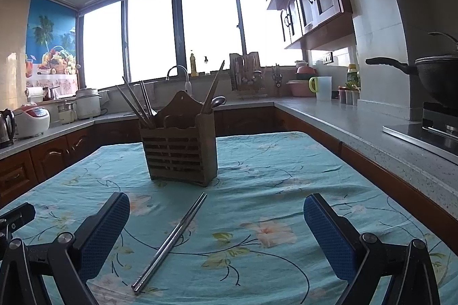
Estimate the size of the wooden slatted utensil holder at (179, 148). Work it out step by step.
Actual span ≈ 18.4 cm
Edge pixels: (174, 96), (182, 181)
Span in pixels = √((182 - 174)² + (181 - 96)²) = 85 px
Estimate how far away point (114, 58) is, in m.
2.130
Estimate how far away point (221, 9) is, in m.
1.956
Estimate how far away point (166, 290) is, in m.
0.159
